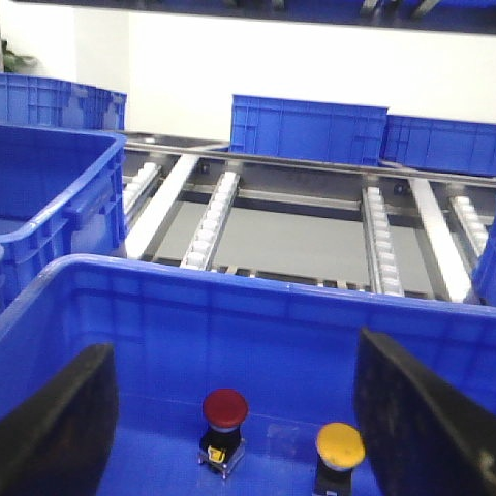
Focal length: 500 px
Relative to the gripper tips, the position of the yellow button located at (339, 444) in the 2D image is lower.
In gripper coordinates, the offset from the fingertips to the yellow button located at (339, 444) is 8.6 cm to the right, 22.1 cm down and 21.7 cm forward.
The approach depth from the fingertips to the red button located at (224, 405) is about 25.3 cm.
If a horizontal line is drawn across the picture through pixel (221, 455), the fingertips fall above it.
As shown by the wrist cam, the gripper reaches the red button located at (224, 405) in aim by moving down.
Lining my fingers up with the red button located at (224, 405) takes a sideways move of 0.3 cm to the left.
